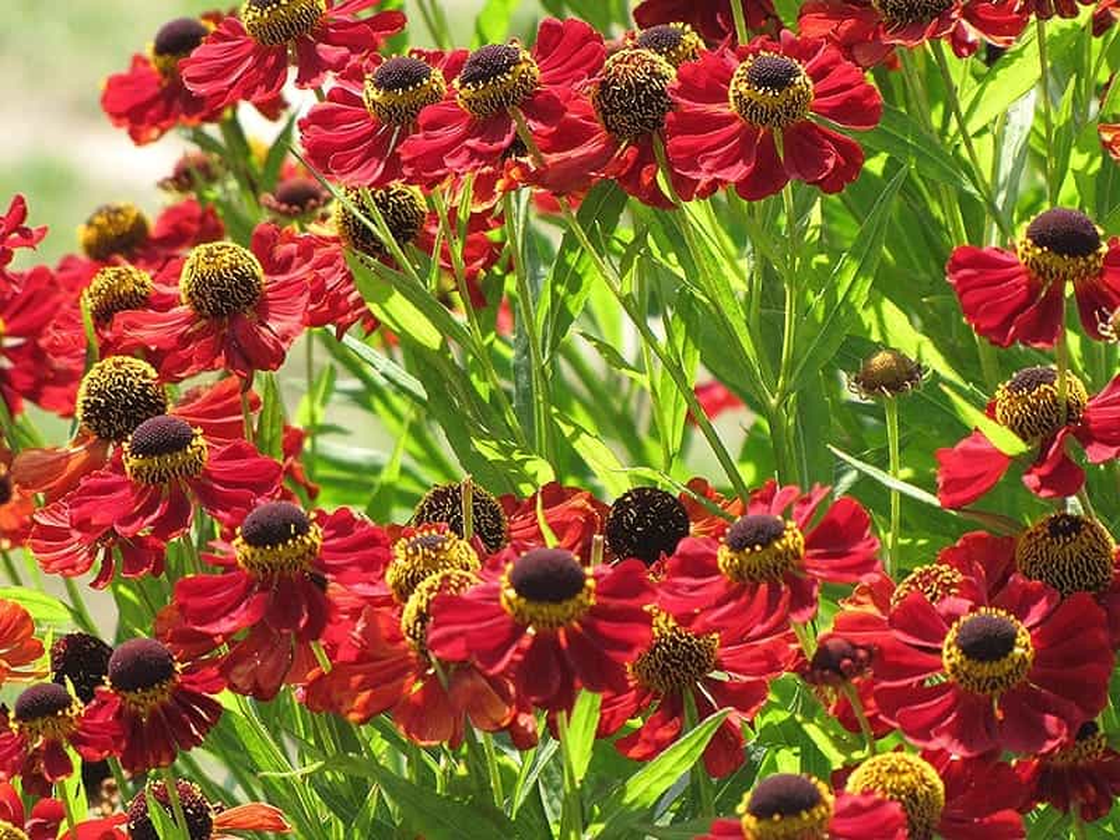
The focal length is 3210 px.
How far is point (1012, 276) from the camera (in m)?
0.712
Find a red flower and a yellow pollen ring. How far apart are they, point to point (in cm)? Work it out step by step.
Red flower: at (770, 562), depth ~ 67.6 cm
Yellow pollen ring: at (546, 608), depth ~ 64.9 cm
Difference across the image ~ 4.8 cm
Depth difference = 67.6 - 64.9 = 2.7 cm
Total distance = sqrt(difference across the image**2 + depth difference**2) = sqrt(4.8**2 + 2.7**2) = 5.5 cm
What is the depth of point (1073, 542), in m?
0.690
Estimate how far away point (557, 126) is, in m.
0.775
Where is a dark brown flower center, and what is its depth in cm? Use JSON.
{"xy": [454, 514], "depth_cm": 75.5}
